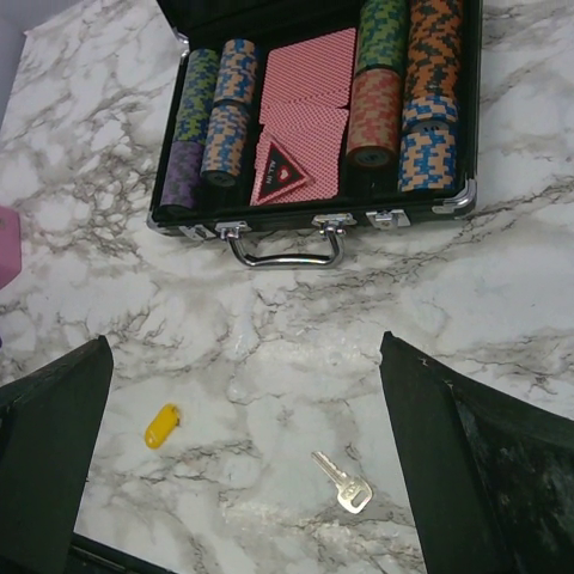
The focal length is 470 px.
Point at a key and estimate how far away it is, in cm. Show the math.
Location: (352, 487)
Edges: (312, 452), (365, 505)
Apparent span = √((365 − 312)² + (505 − 452)²) = 75 px
Physical span ≈ 5.2 cm
Distance from the camera = focal length × physical span / apparent span = 470 × 5.2 / 75 = 32.6 cm
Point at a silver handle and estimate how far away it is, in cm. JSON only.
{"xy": [334, 232], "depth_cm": 36.7}
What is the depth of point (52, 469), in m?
0.107
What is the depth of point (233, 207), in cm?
40.9
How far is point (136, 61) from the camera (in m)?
0.608
